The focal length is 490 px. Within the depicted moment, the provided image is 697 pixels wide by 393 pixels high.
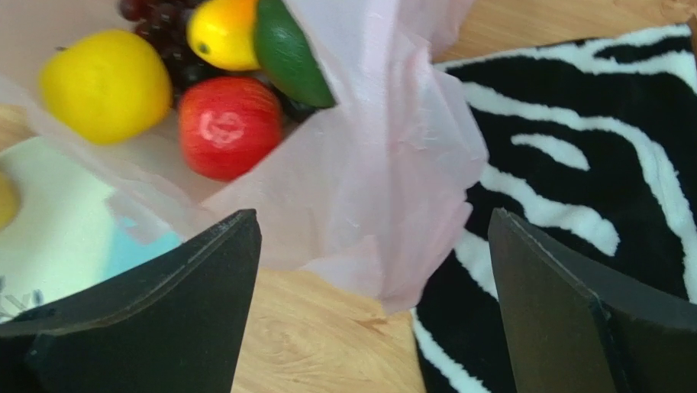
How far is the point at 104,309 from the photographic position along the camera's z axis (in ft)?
0.260

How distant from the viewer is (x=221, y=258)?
0.384 feet

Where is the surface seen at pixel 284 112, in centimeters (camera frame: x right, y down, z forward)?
(-4.7, -6.3, 36.7)

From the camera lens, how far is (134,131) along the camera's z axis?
339mm

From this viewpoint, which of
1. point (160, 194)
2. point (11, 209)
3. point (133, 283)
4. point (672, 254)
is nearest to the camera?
point (133, 283)

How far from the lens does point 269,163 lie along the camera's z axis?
33.1cm

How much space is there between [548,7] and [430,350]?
30.4 cm

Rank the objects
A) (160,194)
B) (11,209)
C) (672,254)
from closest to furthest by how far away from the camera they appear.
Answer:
1. (160,194)
2. (672,254)
3. (11,209)

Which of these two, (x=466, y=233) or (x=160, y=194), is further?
(x=466, y=233)

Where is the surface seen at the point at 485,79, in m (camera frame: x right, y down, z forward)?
(0.106, -0.090, 0.372)

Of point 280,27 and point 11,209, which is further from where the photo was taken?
point 11,209

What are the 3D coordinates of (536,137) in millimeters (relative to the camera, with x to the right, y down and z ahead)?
(142, -45, 362)

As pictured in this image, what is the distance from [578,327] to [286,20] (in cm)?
26.5

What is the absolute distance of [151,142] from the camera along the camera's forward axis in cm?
37.1

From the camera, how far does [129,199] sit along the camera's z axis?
27.5 cm

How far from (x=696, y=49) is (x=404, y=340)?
0.310 m

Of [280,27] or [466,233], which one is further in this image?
[466,233]

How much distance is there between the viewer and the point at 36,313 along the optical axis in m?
0.083

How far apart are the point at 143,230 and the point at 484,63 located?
26.8cm

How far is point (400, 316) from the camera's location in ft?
1.212

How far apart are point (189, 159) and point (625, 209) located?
1.010ft

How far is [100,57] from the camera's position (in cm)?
31.7

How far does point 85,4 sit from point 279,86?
0.554 ft
